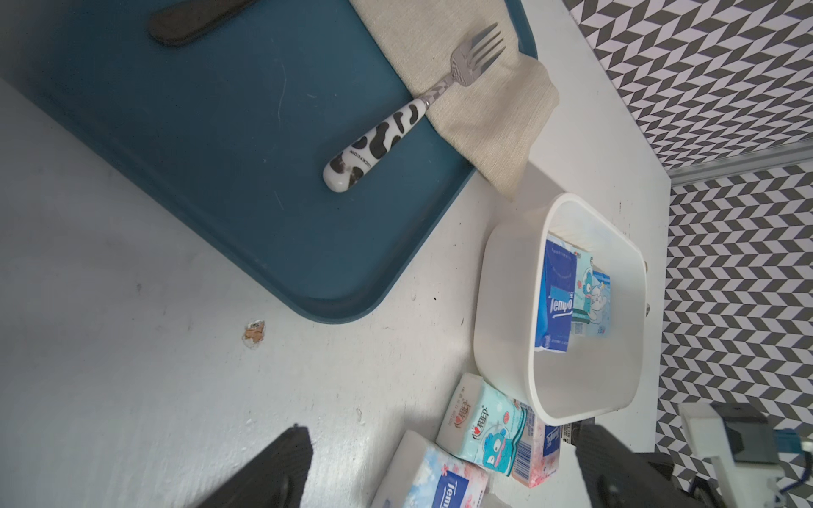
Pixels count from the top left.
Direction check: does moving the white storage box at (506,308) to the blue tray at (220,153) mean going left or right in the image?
Left
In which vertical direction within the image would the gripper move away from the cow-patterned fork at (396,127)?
Down
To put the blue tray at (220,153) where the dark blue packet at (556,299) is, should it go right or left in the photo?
Right
